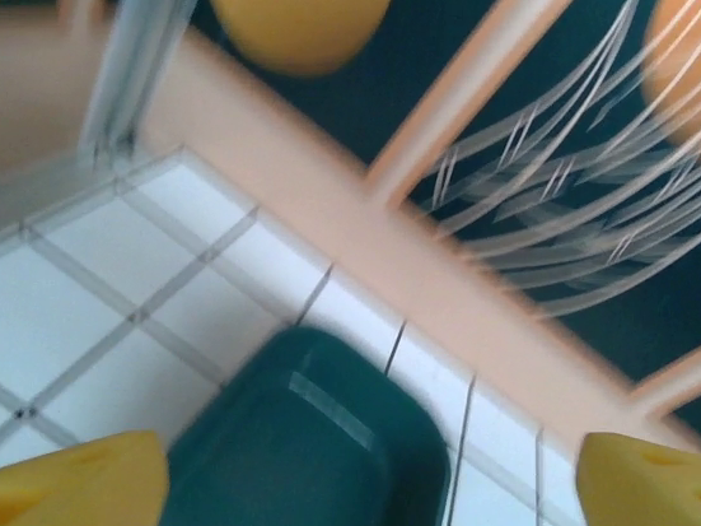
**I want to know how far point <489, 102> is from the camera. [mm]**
419 millimeters

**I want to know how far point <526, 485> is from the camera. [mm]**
493 millimeters

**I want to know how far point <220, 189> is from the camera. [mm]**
531 millimeters

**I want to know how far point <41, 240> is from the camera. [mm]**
373 millimeters

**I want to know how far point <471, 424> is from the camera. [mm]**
508 millimeters

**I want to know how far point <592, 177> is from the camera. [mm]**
421 millimeters

